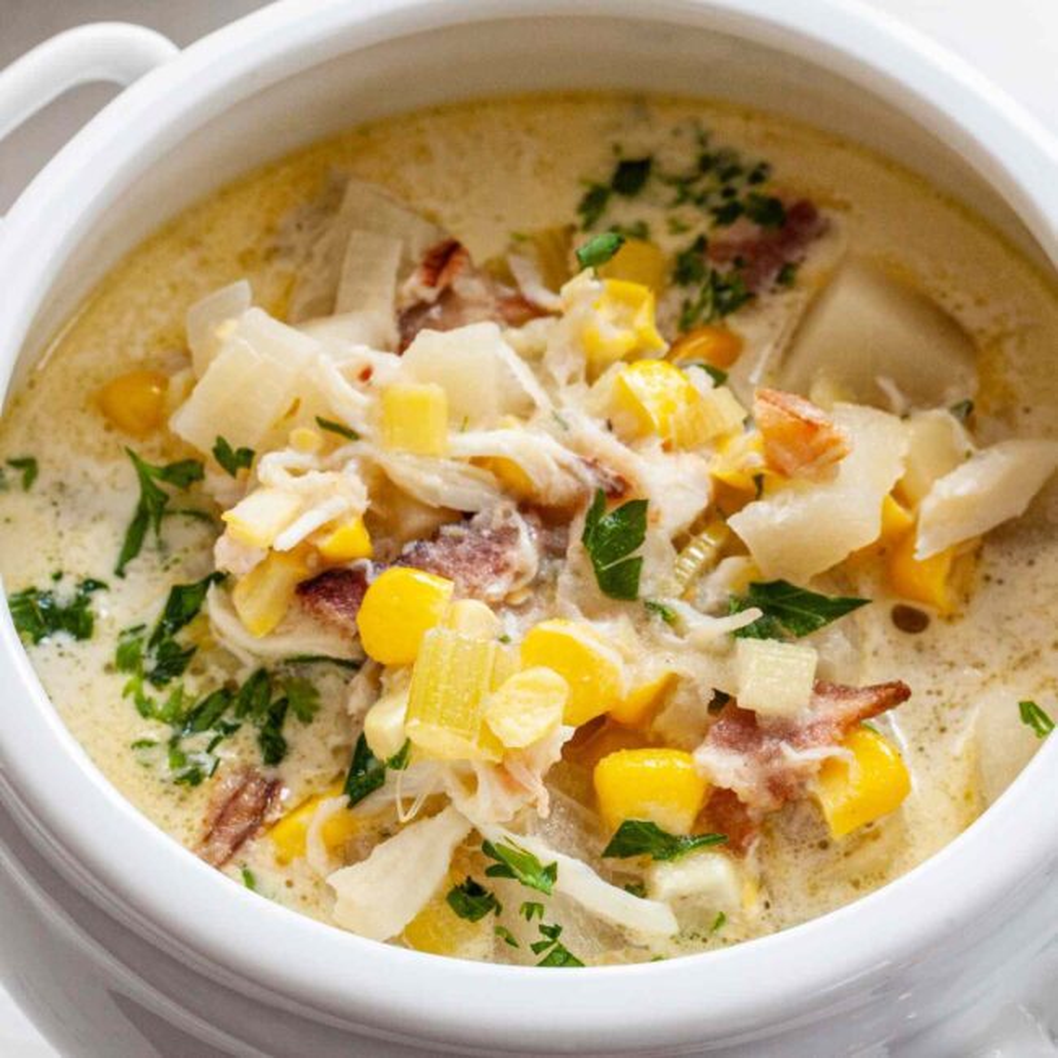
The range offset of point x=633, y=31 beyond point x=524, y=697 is 2 in.
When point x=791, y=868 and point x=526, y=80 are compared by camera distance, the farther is point x=526, y=80.
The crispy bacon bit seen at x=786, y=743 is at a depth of 11 in.
